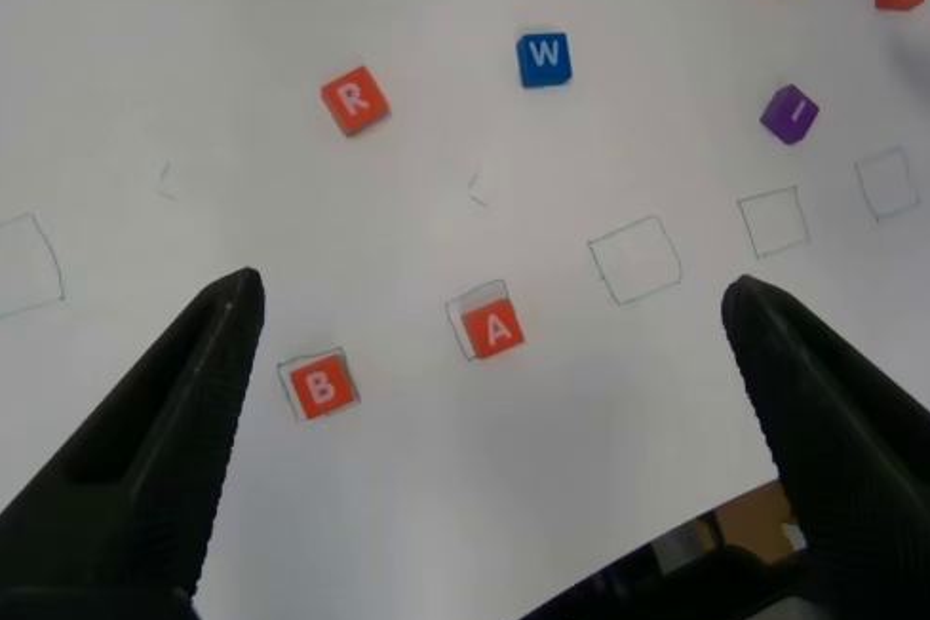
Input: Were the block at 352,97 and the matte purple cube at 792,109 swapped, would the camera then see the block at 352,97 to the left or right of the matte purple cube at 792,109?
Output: right
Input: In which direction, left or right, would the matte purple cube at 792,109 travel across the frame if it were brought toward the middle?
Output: left
